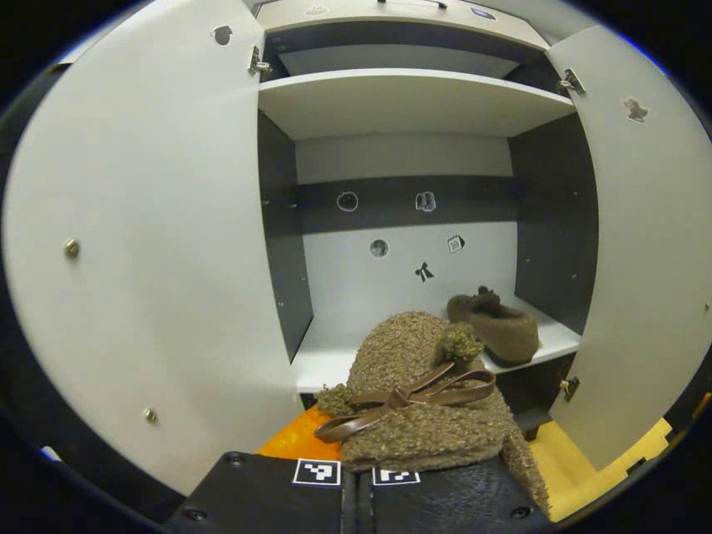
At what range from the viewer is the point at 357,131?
46.0 centimetres

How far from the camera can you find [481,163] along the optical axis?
506mm

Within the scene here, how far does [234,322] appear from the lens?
0.190m

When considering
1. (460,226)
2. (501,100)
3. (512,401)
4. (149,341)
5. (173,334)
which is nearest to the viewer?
(149,341)

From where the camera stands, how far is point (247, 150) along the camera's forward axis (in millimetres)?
227

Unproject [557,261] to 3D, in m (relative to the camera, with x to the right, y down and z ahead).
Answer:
(0.365, -0.015, 0.382)

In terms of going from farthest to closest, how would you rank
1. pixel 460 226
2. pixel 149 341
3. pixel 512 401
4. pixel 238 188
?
pixel 460 226
pixel 512 401
pixel 238 188
pixel 149 341

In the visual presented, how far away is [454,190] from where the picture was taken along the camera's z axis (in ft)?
1.721

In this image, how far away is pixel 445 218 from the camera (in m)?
0.539

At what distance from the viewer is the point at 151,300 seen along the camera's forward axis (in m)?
0.104

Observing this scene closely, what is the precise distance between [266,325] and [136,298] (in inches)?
6.63

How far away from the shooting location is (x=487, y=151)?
49.8cm

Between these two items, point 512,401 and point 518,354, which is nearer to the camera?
point 518,354

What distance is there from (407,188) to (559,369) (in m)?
0.504

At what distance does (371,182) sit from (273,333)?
1.300 feet

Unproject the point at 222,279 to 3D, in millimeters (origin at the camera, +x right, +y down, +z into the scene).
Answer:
(-100, 10, 180)

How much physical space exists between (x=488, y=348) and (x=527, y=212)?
34.9 cm

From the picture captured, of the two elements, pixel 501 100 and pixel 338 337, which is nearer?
pixel 501 100

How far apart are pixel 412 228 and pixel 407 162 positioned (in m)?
0.161

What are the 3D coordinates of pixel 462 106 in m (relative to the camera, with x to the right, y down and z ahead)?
(0.164, -0.289, 0.320)

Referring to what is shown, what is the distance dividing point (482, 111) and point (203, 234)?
1.455 ft

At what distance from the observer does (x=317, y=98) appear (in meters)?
0.288

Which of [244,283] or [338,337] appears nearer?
[244,283]
